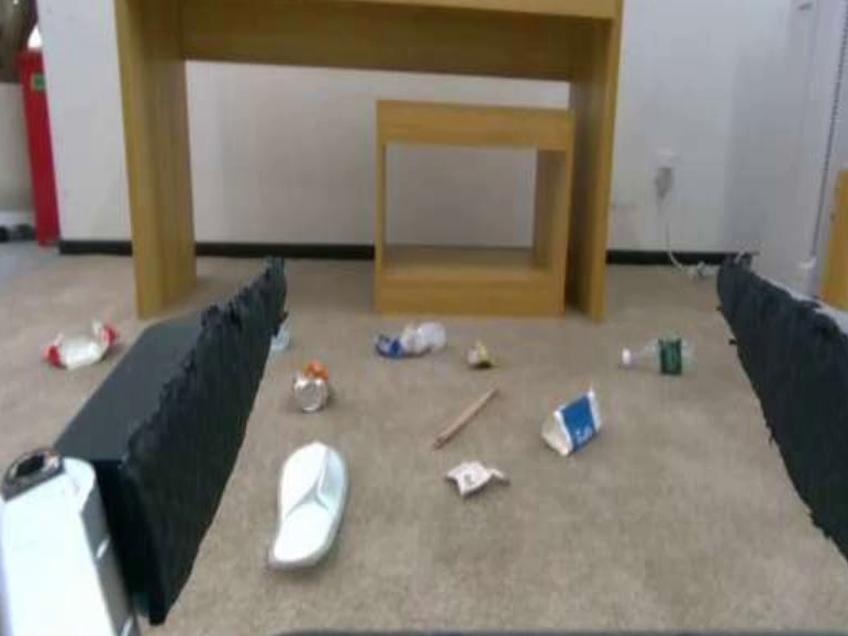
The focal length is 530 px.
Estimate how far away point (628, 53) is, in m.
2.158
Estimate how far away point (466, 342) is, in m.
1.430
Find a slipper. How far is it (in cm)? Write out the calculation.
Pixel: (312, 494)
Opposite edges: (279, 502), (341, 511)
Span in the image = √((341 - 279)² + (511 - 502)²) = 63 px
Real span ≈ 9.4 cm
Distance from the camera = focal length × real span / span in the image = 530 × 9.4 / 63 = 79.1 cm
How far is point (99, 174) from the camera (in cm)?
197.9
